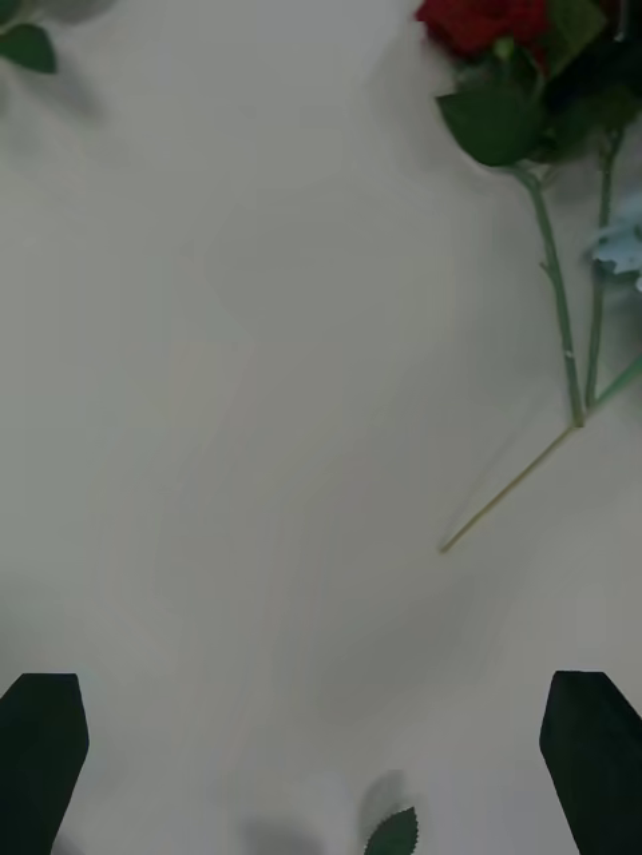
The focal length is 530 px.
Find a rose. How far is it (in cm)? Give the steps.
Pixel: (484, 19)
Opposite edges: (427, 29), (545, 29)
Apparent size = 545 − 427 = 118 px
True size ≈ 7.0 cm
Distance = focal length × true size / apparent size = 530 × 7.0 / 118 = 31.4 cm
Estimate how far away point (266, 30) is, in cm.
32.0
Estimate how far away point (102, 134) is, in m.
0.303
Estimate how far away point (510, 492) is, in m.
0.348
